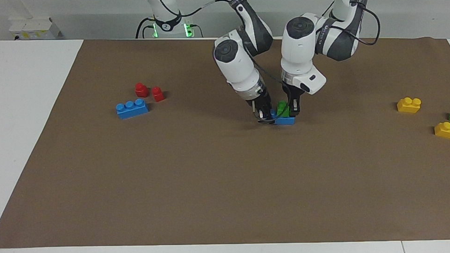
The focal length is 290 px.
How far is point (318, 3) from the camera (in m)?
1.868
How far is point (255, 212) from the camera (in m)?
0.830
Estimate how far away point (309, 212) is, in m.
0.836
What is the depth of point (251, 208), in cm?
83.8
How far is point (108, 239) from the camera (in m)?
0.781
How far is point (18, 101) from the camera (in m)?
1.031
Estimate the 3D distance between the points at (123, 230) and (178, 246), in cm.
16.4
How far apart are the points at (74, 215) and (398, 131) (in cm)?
104.7
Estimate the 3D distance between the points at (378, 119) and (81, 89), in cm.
109.6
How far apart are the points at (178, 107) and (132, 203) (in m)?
0.347
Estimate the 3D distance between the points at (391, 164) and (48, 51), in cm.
137.6
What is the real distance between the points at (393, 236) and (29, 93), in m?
1.308
